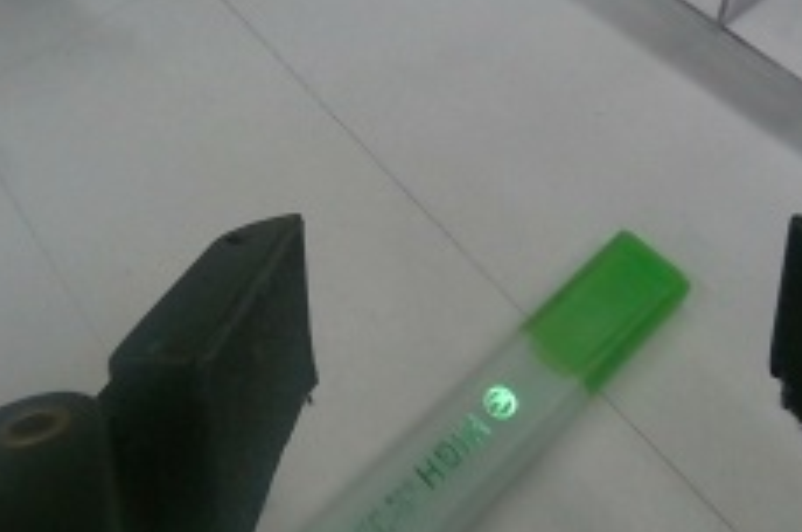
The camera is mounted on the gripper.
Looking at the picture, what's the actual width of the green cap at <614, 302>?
about 23 millimeters
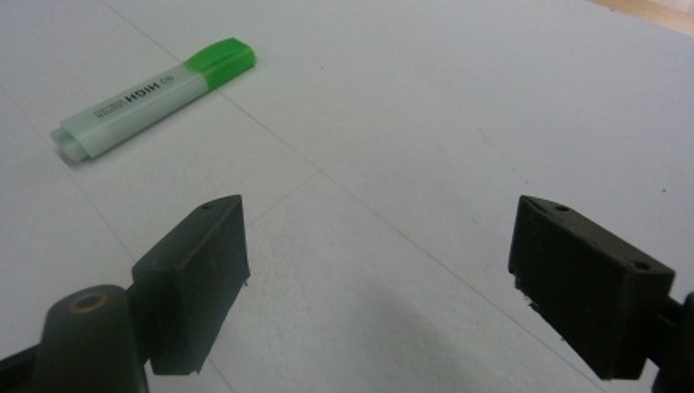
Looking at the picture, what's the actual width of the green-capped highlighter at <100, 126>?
about 22 millimeters
